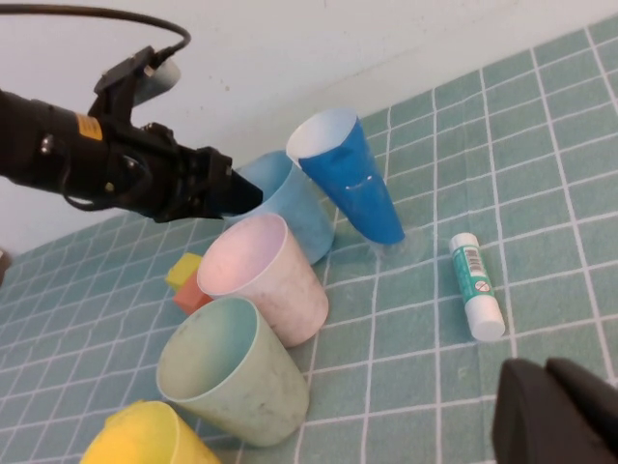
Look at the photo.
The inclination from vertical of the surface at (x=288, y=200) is 5 degrees.
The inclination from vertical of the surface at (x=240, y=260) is 32 degrees.
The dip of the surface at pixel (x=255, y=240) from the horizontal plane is 55 degrees.
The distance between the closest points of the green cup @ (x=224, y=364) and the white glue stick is 11.1cm.
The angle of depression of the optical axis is 35 degrees.
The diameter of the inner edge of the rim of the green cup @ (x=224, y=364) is 7.0cm.
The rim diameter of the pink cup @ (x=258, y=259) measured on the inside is 6.9cm.
